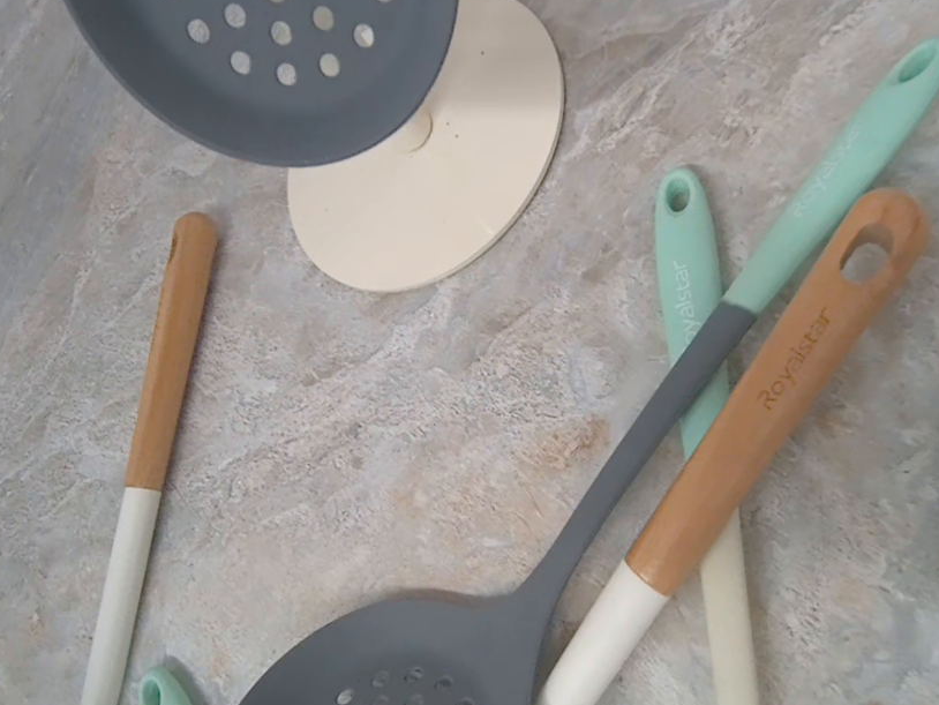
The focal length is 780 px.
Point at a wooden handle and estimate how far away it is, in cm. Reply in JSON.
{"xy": [831, 313], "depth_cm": 21.9}
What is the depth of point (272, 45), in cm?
23.3
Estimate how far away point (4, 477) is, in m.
0.411
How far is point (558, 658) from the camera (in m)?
0.264
